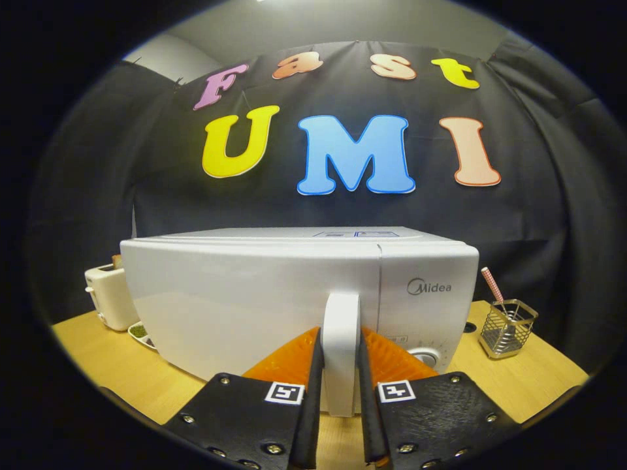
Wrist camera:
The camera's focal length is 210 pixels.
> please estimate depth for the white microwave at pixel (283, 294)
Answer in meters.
0.146 meters
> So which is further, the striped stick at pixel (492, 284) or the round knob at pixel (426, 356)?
the striped stick
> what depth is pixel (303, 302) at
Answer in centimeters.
14.2 centimeters
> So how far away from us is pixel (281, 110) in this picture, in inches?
24.9 inches
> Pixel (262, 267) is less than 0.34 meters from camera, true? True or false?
true
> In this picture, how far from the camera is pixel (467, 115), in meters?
0.471 meters
